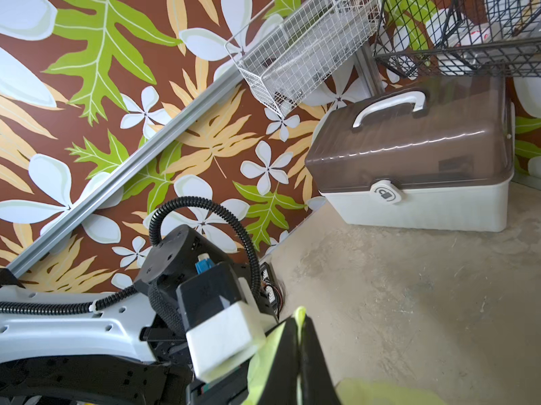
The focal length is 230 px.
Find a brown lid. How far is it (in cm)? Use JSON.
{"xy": [445, 144], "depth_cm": 30.5}
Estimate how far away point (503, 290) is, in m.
0.342
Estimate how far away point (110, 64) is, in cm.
43.6
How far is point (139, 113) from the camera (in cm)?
48.4
